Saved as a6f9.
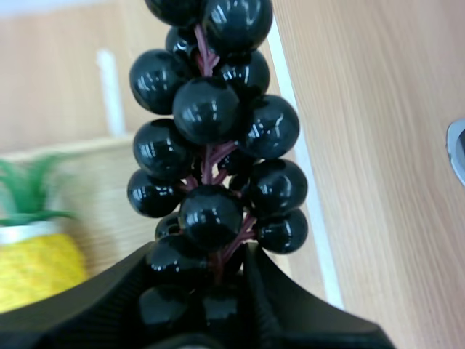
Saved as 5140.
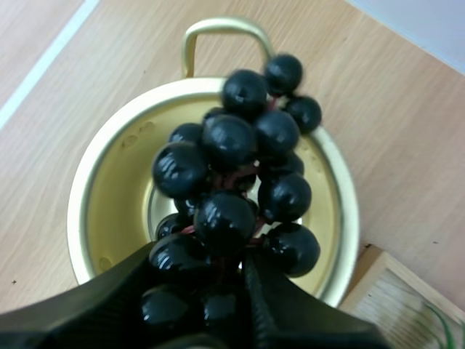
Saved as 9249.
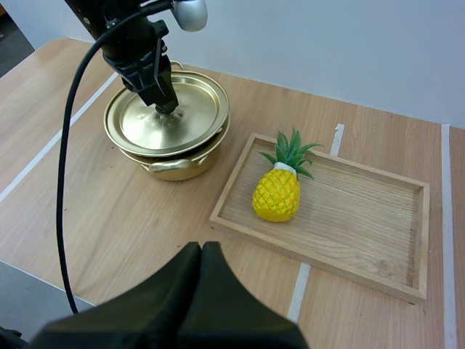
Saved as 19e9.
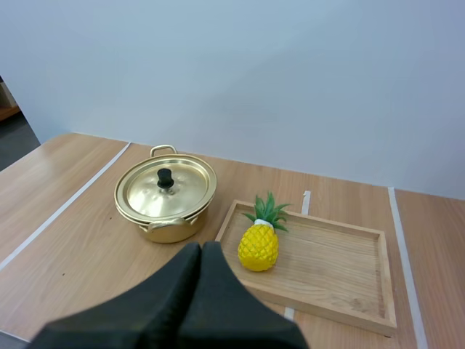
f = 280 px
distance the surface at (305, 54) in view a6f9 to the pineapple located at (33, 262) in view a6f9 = 291 mm.
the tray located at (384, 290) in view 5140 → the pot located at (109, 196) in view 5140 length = 204 mm.
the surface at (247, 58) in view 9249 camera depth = 510 mm.
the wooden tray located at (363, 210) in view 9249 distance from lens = 381 mm.
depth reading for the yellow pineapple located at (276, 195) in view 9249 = 332 mm.
